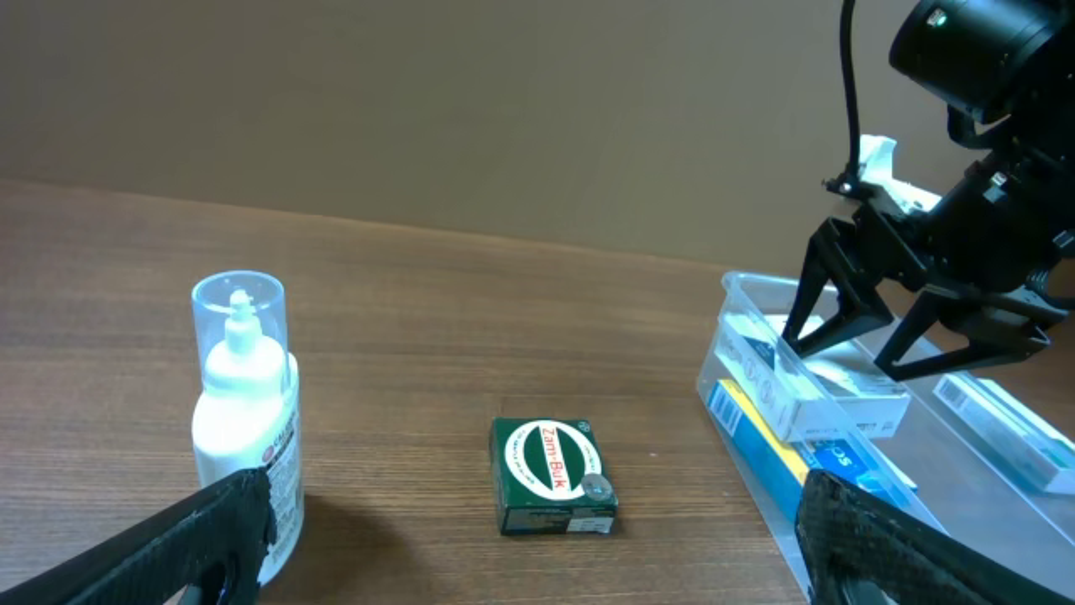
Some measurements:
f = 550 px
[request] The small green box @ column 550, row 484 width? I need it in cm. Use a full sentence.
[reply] To fit around the small green box @ column 550, row 484, the fingers should spread 6.1 centimeters.
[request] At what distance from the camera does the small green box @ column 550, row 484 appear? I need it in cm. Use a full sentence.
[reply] The small green box @ column 550, row 484 sits 29.2 centimeters from the camera.
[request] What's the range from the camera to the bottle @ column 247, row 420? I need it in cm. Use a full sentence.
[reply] The bottle @ column 247, row 420 lies at roughly 19.5 centimeters from the camera.
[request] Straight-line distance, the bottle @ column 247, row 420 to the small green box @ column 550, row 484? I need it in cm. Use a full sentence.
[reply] The straight-line distance between the bottle @ column 247, row 420 and the small green box @ column 550, row 484 is 15.7 centimeters.
